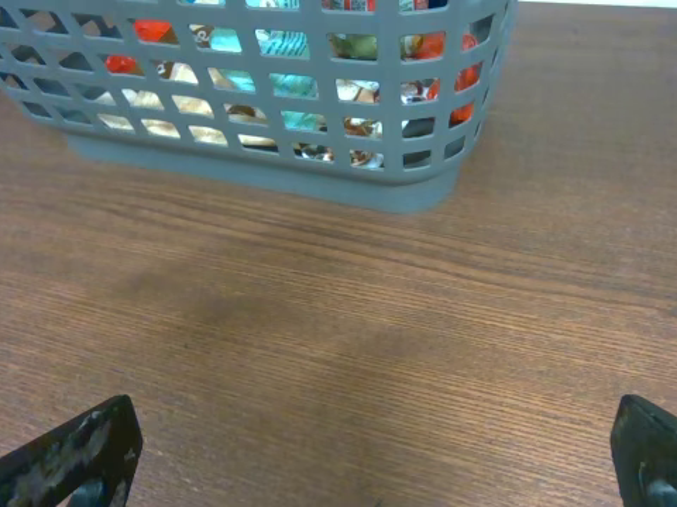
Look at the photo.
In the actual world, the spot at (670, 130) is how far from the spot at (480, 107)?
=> ~19.4 centimeters.
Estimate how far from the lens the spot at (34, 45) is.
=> ~29.5 centimeters.
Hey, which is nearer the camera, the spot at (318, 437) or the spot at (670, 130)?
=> The spot at (318, 437).
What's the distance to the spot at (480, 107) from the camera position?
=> ~25.5 centimeters.
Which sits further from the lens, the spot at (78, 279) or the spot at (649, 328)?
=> The spot at (78, 279).
